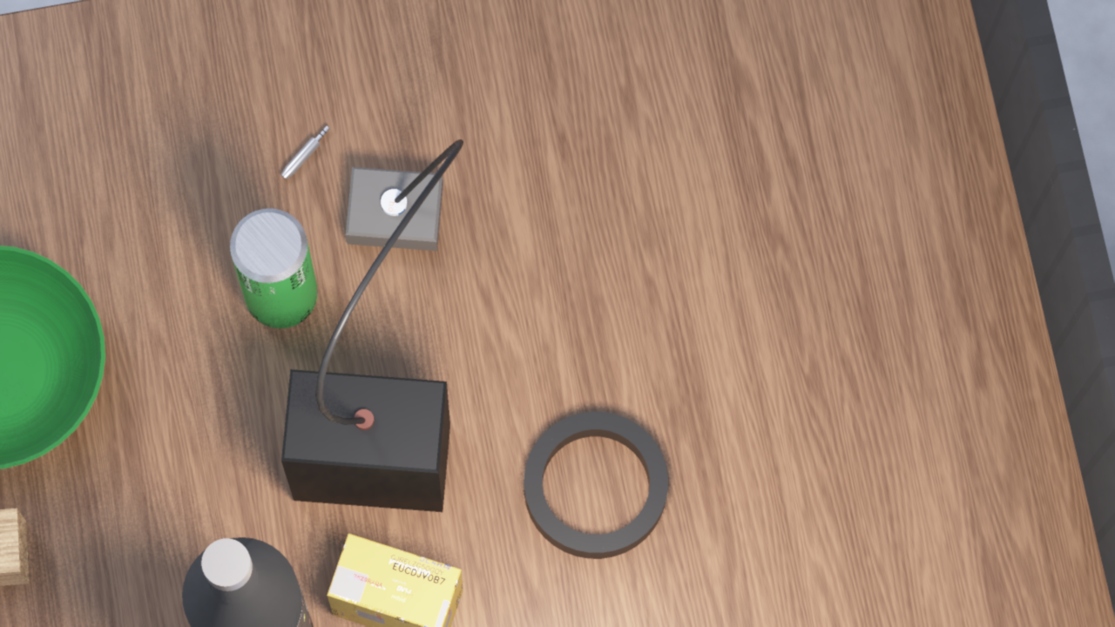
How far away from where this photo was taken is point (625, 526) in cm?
239.3

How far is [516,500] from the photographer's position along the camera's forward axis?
95.31 inches

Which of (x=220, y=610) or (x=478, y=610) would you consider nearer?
(x=220, y=610)

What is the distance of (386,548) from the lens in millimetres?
2326

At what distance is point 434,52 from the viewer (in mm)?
2505

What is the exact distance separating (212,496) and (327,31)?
35.8 cm

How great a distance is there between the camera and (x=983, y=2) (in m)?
2.47

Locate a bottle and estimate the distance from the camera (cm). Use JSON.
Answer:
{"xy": [243, 587], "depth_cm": 212.3}

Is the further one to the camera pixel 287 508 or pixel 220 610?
pixel 287 508

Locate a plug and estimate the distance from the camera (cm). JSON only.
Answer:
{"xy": [303, 155], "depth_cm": 247.5}

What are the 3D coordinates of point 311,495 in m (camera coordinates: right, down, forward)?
(-0.173, 0.129, 2.395)

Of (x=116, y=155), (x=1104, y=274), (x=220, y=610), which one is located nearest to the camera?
(x=220, y=610)

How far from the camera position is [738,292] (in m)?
2.46

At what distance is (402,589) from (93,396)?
26.4 cm

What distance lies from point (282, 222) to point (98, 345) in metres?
0.17

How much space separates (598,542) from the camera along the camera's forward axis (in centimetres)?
238.9

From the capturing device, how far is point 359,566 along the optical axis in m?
2.32

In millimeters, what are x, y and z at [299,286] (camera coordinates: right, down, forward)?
(-180, -18, 2365)

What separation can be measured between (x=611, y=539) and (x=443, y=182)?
29.6cm
